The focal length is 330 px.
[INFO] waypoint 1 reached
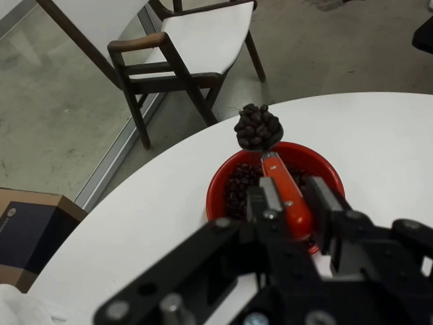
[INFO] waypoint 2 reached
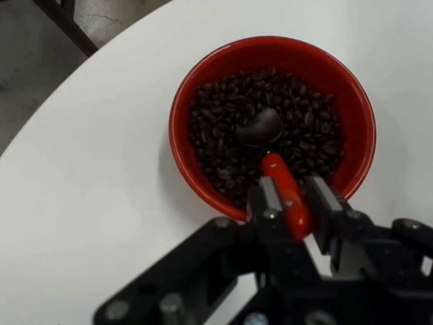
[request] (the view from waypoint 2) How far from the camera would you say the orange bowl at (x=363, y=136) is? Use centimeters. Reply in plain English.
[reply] That's 26 centimeters.
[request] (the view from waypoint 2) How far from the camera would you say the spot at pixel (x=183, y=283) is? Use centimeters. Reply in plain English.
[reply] 9 centimeters, roughly.
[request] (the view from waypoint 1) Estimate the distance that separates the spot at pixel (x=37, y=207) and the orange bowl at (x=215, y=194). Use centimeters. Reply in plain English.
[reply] Roughly 65 centimeters.
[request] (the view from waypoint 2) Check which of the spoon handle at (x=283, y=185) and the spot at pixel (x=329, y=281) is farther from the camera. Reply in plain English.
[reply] The spoon handle at (x=283, y=185) is deeper.
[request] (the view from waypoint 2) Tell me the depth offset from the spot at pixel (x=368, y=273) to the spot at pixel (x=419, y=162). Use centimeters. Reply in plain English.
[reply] The spot at pixel (x=419, y=162) is 21 centimeters farther back.
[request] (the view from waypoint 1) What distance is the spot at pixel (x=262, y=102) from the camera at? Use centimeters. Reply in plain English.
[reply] It's roughly 154 centimeters from the lens.
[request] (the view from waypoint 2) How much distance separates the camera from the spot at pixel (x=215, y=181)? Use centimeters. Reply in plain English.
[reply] Somewhere near 28 centimeters.
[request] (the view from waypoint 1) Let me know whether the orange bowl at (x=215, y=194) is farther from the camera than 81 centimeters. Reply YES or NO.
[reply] NO
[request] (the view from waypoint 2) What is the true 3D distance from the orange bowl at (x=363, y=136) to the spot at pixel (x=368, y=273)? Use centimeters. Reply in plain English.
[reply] About 18 centimeters.
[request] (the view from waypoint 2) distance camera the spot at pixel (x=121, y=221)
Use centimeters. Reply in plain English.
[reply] 30 centimeters from the camera.
